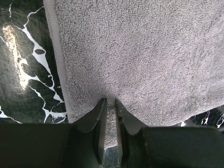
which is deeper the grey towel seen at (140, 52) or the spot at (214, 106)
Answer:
the spot at (214, 106)
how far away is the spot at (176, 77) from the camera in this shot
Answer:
17.1 centimetres
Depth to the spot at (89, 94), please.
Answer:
13.9 centimetres
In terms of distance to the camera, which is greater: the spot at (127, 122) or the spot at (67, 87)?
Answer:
the spot at (67, 87)
